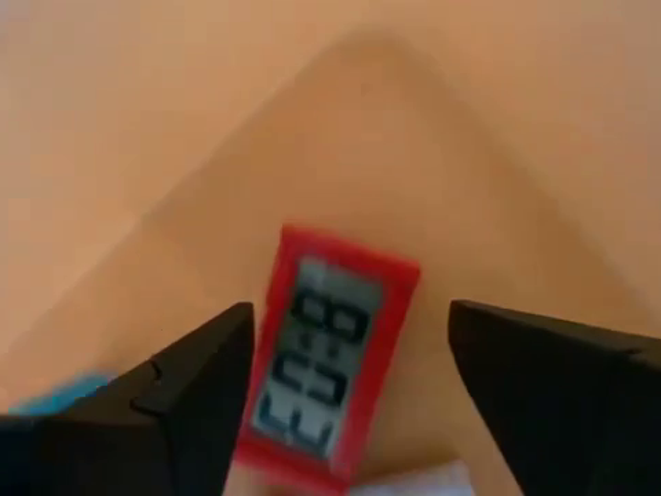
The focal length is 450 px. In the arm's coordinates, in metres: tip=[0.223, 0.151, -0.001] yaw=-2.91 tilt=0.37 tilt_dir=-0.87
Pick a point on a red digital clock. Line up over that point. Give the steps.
Red digital clock: at (324, 361)
Spot straight below the gripper: (358, 319)
Gap right in the picture ≈ -0.009 m
Gap up in the picture ≈ -0.011 m
Picture right, in the arm's axes = (cos(yaw), sin(yaw)) = (cos(-2.91), sin(-2.91)) = (-0.973, -0.230)
Picture up, in the arm's axes = (-sin(yaw), cos(yaw)) = (0.230, -0.973)
Move = gap right × picture right + gap up × picture up = -0.009 × (-0.973, -0.230) + (-0.011) × (0.230, -0.973) = (0.006, 0.013) m
Goal = tip + move = (0.223, 0.151) + (0.006, 0.013) = (0.229, 0.164) m
Distance to move = √(0.006² + 0.013²) = 0.014 m
Lined up to begin with (within 0.02 m)? 0.014 < 0.02, so yes
